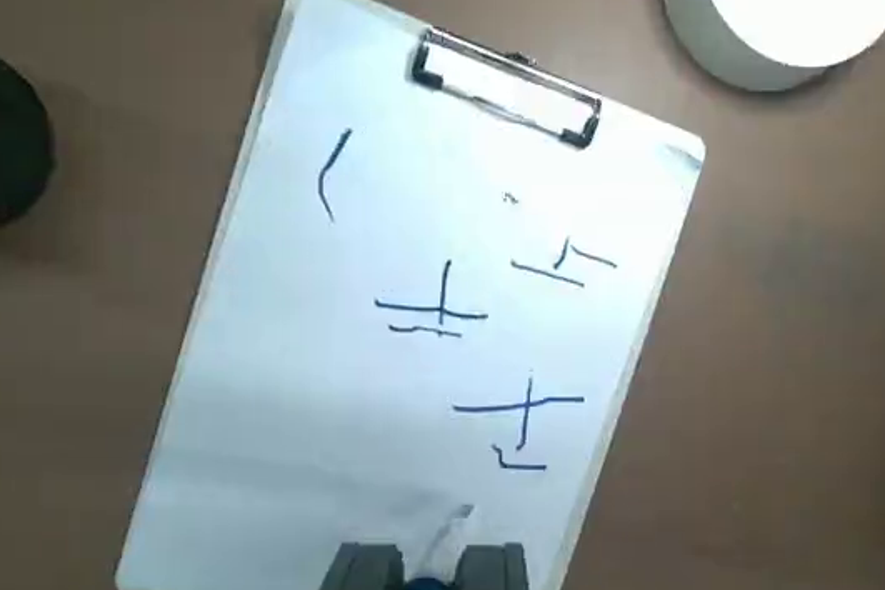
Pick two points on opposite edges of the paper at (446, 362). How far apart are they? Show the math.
True size ≈ 21.8 cm
Edge pixels: (203, 281), (614, 419)
Apparent size = √((614 − 203)² + (419 − 281)²) = 434 px
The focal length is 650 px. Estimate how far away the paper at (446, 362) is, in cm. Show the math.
Distance from the camera = focal length × true size ÷ apparent size = 650 × 21.8 ÷ 434 = 32.6 cm
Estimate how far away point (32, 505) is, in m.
0.304
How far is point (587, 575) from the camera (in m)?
0.355
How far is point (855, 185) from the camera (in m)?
0.356
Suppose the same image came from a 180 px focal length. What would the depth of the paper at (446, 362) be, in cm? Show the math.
Distance from the camera = focal length × true size ÷ apparent size = 180 × 21.8 ÷ 434 = 9.0 cm
